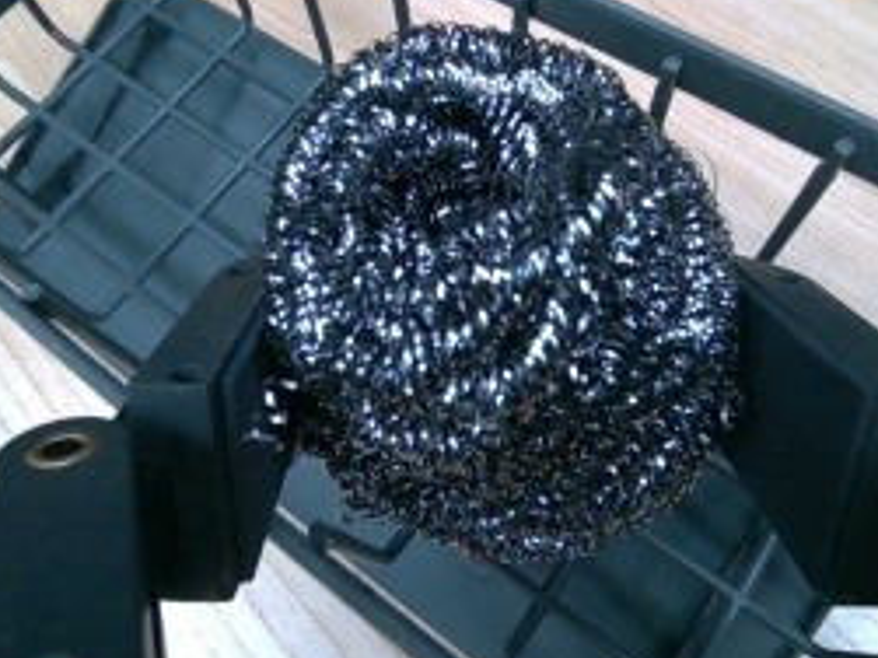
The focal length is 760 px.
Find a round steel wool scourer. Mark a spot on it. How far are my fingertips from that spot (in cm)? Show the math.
Where the fingertips would meet: pixel (503, 327), depth ≈ 11.2 cm
Round steel wool scourer: pixel (501, 285), depth ≈ 7.4 cm
Ahead = object depth − fingertip depth = 7.4 − 11.2 = -3.8 cm
Right of the fingertips ≈ -0.3 cm
Down from the fingertips ≈ -0.6 cm
Total distance = √(ahead² + right² + down²) = √((-3.8)² + (-0.3)² + (-0.6)²) = 3.9 cm
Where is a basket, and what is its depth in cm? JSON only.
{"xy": [85, 204], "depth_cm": 20.7}
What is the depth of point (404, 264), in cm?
7.7
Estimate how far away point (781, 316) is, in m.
0.083
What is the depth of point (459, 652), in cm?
16.4
